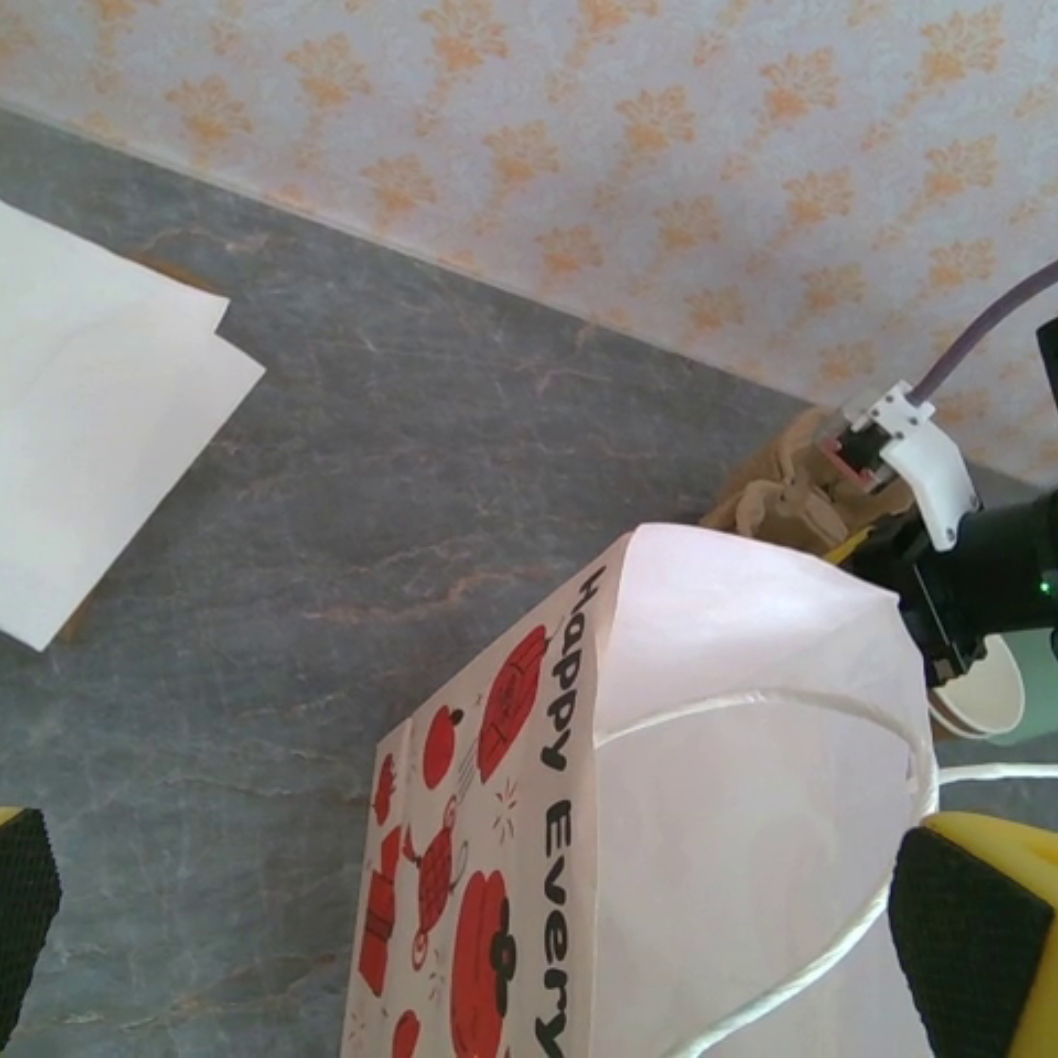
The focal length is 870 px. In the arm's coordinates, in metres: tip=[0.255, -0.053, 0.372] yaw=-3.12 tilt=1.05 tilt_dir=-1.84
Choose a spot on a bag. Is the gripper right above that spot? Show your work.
Bag: pixel (642, 810)
Spot straight below the gripper: (124, 993)
Gap right in the image ~ 0.098 m
Gap up in the image ~ 0.035 m
Image right, in the arm's axes = (cos(yaw), sin(yaw)) = (cos(-3.12), sin(-3.12)) = (-1.000, -0.022)
Image up, in the arm's axes = (-sin(yaw), cos(yaw)) = (0.022, -1.000)
Move = gap right * image right + gap up * image up = 0.098 * (-1.000, -0.022) + 0.035 * (0.022, -1.000) = (-0.097, -0.037) m
New position = tip + move = (0.255, -0.053) + (-0.097, -0.037) = (0.158, -0.090) m
Length of the move = sqrt((-0.097)**2 + (-0.037)**2) = 0.104 m
Lined up (within 0.02 m)? 0.104 >= 0.02, so no
